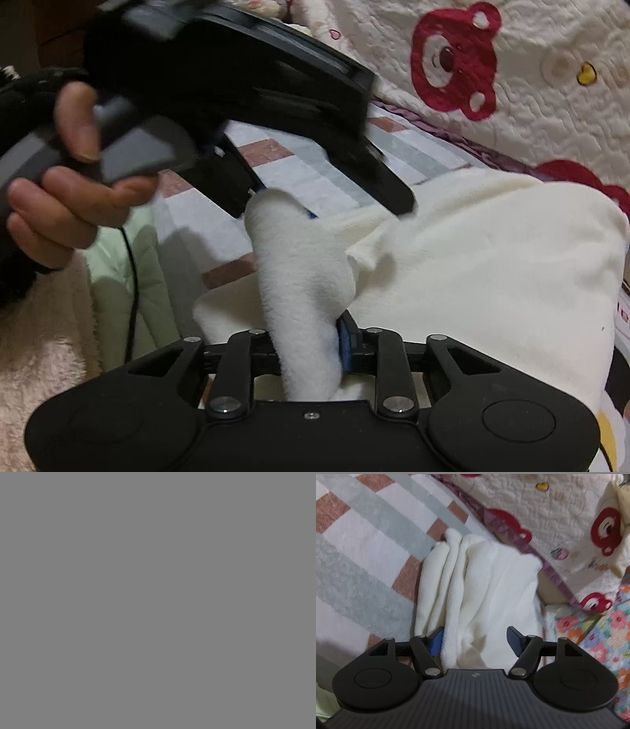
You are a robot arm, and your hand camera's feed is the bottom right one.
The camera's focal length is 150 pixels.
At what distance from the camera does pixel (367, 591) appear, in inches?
5.7 in.
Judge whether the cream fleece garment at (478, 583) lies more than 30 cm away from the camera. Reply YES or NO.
NO.
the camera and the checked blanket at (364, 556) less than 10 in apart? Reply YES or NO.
YES.
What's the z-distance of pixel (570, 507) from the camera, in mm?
353 mm.
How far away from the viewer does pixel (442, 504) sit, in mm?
316 mm.
